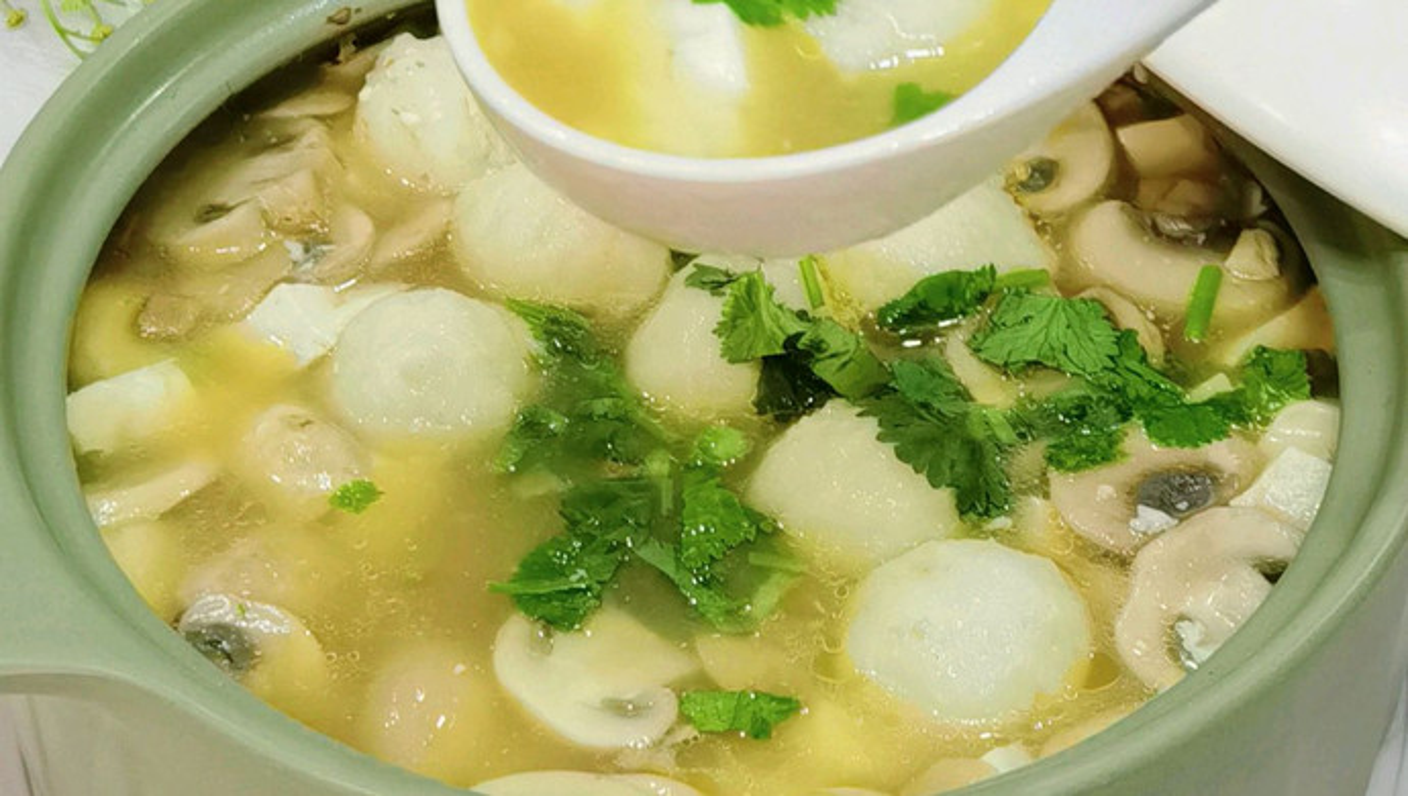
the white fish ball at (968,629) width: 4 cm
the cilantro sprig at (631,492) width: 4 cm
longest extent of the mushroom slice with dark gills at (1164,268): 4 cm
